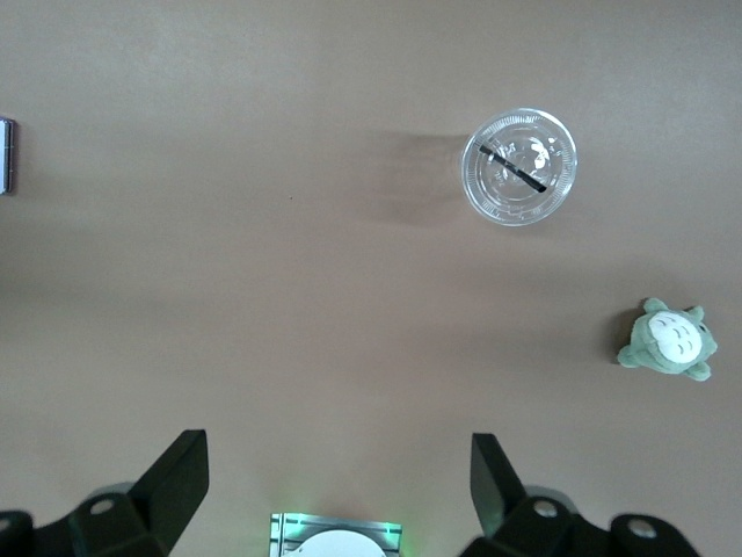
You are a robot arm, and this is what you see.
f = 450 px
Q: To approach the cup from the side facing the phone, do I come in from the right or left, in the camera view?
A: left
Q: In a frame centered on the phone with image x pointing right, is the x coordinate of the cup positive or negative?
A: positive
